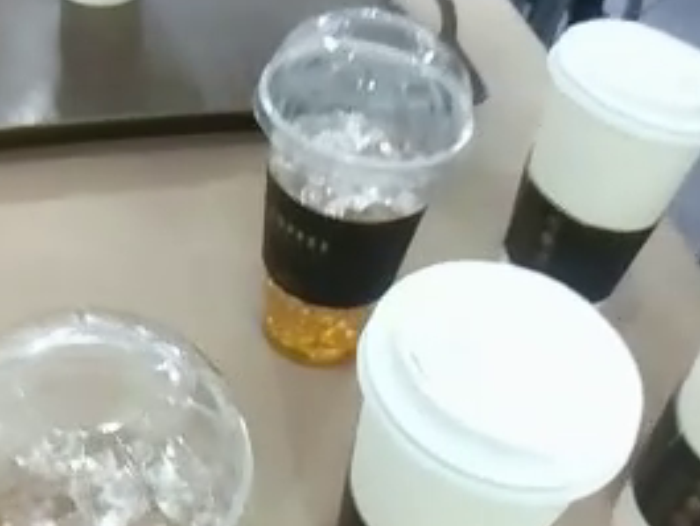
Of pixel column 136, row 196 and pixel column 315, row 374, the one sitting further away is pixel column 136, row 196.
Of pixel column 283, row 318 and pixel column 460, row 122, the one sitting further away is pixel column 283, row 318.
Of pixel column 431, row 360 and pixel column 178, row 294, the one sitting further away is pixel column 178, row 294.
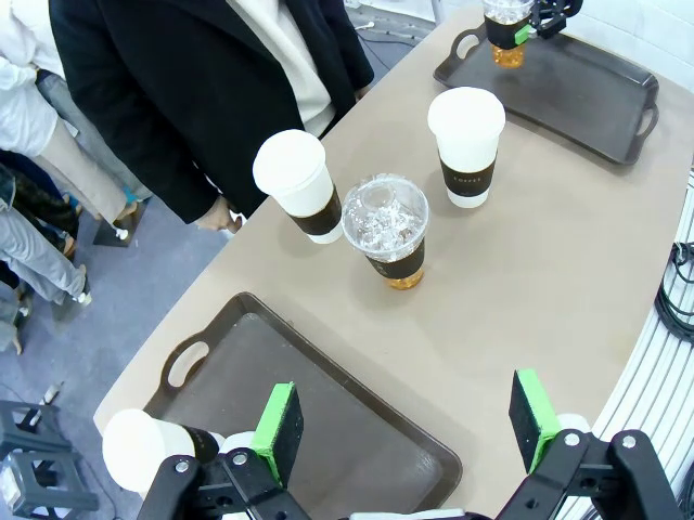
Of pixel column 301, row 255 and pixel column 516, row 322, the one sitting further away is pixel column 301, row 255.
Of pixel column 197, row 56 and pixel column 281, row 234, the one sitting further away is pixel column 281, row 234.
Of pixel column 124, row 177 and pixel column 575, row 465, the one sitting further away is pixel column 124, row 177.
